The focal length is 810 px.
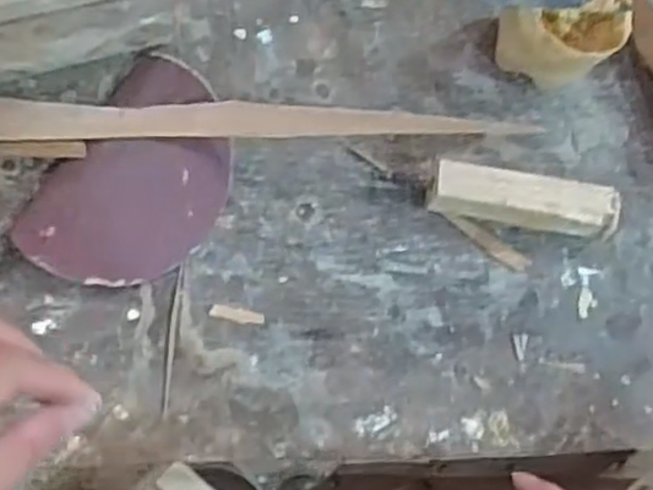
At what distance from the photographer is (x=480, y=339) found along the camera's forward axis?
42.7 cm

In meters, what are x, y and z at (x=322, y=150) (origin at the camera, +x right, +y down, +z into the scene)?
(-0.003, -0.049, 0.427)

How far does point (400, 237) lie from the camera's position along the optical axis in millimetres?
429

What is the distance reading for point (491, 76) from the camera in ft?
1.490

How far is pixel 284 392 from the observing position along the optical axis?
0.402 m

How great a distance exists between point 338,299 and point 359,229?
0.039 metres

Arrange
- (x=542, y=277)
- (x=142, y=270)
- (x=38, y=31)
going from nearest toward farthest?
(x=38, y=31)
(x=142, y=270)
(x=542, y=277)

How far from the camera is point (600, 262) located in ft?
1.468

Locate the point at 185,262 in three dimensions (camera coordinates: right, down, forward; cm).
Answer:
(-7.1, 0.9, 40.3)

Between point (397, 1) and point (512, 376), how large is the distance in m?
0.208

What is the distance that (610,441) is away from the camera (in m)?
0.427

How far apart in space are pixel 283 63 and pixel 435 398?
19.1 centimetres

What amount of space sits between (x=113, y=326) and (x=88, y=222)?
5.2 centimetres

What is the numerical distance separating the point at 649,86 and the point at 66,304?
33.8 cm

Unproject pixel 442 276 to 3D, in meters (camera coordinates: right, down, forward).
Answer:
(0.060, 0.017, 0.430)

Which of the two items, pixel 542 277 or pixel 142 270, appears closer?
pixel 142 270

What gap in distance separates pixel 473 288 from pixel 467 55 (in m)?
0.126

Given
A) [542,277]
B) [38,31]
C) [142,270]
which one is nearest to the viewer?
[38,31]

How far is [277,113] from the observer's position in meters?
0.403

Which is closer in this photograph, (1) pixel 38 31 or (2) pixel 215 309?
(1) pixel 38 31

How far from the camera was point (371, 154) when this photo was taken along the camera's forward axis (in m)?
0.431

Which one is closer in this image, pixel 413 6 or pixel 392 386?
pixel 392 386

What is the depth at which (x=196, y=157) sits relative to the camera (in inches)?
15.86
